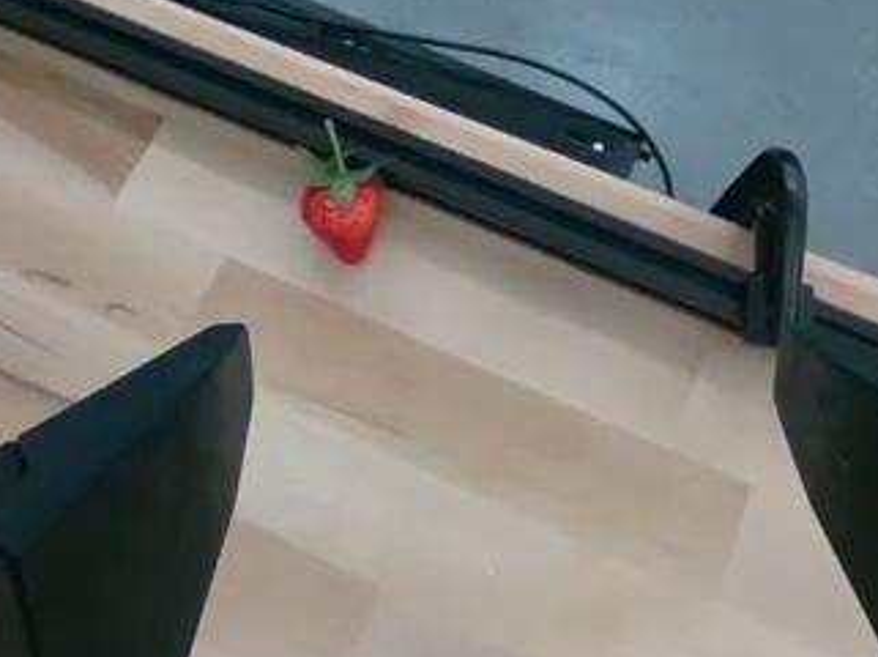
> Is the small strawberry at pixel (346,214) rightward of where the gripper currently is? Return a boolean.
False
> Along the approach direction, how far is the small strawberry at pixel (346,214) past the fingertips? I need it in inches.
8.8 inches.
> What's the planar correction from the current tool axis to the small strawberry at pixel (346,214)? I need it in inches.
Left: 2.1 inches / down: 2.6 inches.
